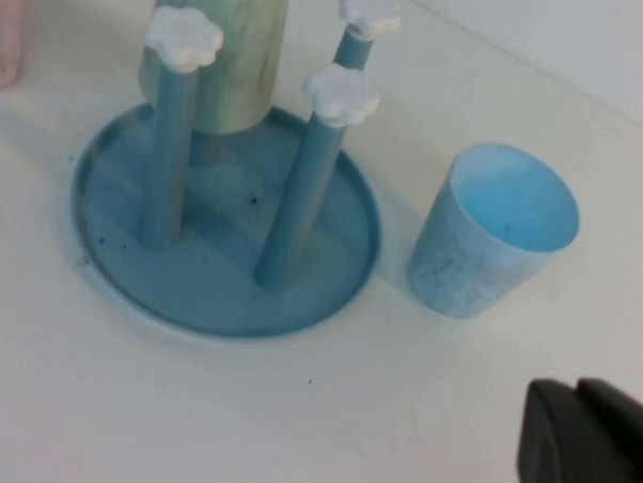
From the camera's viewpoint, the farther of the surface at (626, 27) and the pale green cup at pixel (232, 48) is the surface at (626, 27).
As the crow flies, the cup stand at pixel (223, 278) to the pale green cup at pixel (232, 48) is 5.0 inches.
The vector from the surface at (52, 284) to the light blue cup at pixel (495, 243) has a length of 9.1 inches.
The cup stand at pixel (223, 278) appears at a camera distance of 14.6 inches.
The camera is separated from the surface at (52, 423) by 11.8 inches.
